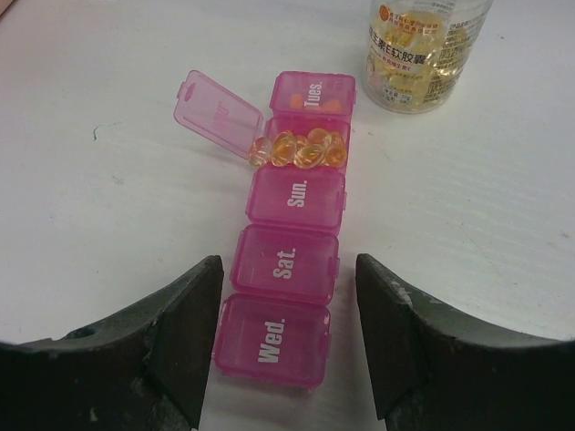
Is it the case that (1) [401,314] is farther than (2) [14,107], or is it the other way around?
(2) [14,107]

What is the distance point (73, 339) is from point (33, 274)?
0.125 metres

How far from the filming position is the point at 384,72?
0.568ft

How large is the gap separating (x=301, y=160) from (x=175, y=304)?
83 millimetres

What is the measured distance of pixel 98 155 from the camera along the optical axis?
194 mm

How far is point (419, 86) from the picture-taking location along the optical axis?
0.557ft

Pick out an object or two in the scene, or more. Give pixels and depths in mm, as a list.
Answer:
- magenta strip box [286, 263]: 135 mm

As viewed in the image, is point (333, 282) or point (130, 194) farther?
point (130, 194)

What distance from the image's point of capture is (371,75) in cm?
18.4

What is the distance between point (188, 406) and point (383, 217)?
111 millimetres

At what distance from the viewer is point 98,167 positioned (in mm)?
191

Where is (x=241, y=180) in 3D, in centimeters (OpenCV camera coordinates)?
(-2.3, -1.7, 17.9)

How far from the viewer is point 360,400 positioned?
5.24 inches

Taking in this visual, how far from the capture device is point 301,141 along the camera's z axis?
0.518 ft

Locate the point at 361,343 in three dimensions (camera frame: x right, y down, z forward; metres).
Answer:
(0.030, 0.051, 0.142)

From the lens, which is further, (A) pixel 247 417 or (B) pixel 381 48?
(B) pixel 381 48

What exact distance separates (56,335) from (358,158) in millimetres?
160

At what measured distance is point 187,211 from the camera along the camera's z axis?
17.4cm
